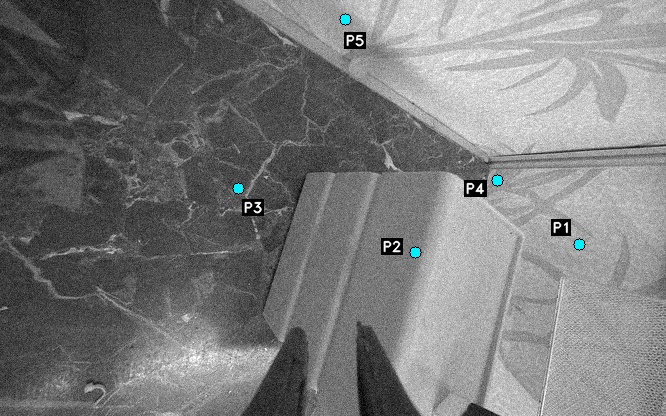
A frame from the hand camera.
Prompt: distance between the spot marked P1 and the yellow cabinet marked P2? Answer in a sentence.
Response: The vector from the spot marked P1 to the yellow cabinet marked P2 has a length of 0.697 m.

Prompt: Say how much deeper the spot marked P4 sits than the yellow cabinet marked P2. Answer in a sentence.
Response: The range offset of the spot marked P4 beyond the yellow cabinet marked P2 is 0.577 m.

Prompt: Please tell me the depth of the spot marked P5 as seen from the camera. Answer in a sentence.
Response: From the viewpoint of this photo, the spot marked P5 is 0.326 m away.

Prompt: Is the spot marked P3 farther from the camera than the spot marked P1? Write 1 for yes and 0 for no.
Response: 0

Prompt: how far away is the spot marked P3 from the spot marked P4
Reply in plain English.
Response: Straight-line distance, the spot marked P4 to the spot marked P3: 0.792 m.

